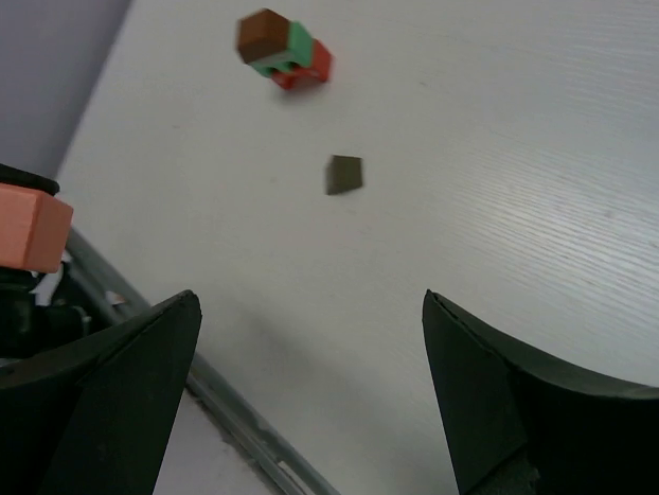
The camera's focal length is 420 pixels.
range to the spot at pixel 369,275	359 mm.
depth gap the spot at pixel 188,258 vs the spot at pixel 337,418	137 mm.
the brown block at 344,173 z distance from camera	378 mm.
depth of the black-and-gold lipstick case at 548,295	Black-and-gold lipstick case not found.
